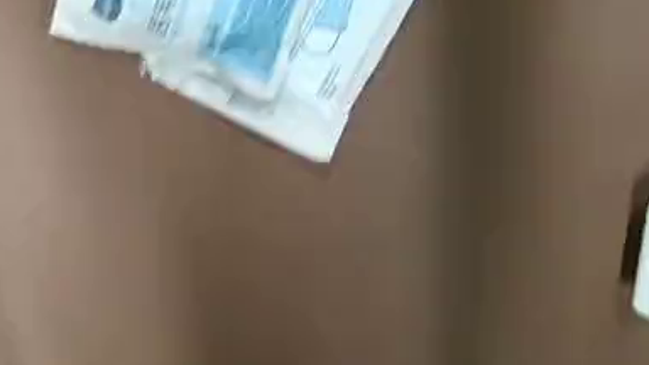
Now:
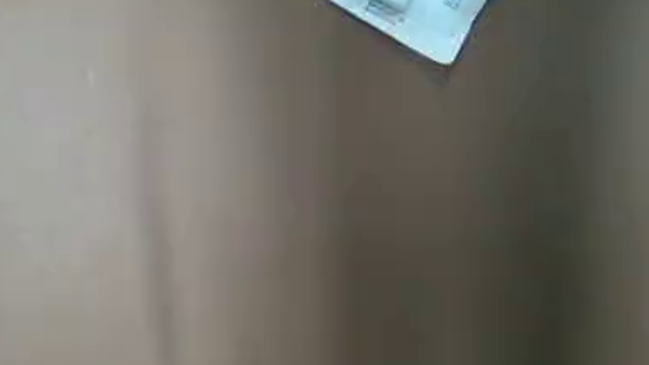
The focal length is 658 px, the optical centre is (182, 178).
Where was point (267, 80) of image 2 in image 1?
[119, 190]
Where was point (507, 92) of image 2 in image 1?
[392, 180]
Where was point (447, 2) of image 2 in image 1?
[320, 91]
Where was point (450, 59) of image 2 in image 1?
[328, 154]
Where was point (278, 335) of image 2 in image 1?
out of view
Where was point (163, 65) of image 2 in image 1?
out of view
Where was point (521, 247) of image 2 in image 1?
[417, 339]
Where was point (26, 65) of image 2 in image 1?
out of view
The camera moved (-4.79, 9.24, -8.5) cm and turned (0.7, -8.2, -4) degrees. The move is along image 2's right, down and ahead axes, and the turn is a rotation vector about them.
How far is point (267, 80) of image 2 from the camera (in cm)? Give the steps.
Match in image 1: (119, 190)
Lens distortion: small
Without the rotation = (119, 190) rotated by (-0.7, 8.2, 4) degrees = (212, 197)
Disparity in y = 197 − 80 = 117 px
Pixels from centre = 197 − 178 = 19 px
Depth = (focal length × move down − pixels from centre × move ahead) / disparity = (658 × 9.24 − 19 × (-8.5)) / 117 = (6079.92 − (-161.5)) / 117 = 6241.42 / 117 = 53.3 cm
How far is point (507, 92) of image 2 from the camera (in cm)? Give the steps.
Match in image 1: (392, 180)
Lens distortion: small
Without the rotation = (392, 180) rotated by (-0.7, 8.2, 4) degrees = (501, 207)
Disparity in y = 207 − 92 = 115 px
Pixels from centre = 207 − 178 = 29 px
Depth = (focal length × move down − pixels from centre × move ahead) / disparity = (658 × 9.24 − 29 × (-8.5)) / 115 = (6079.92 − (-246.5)) / 115 = 6326.42 / 115 = 55.0 cm
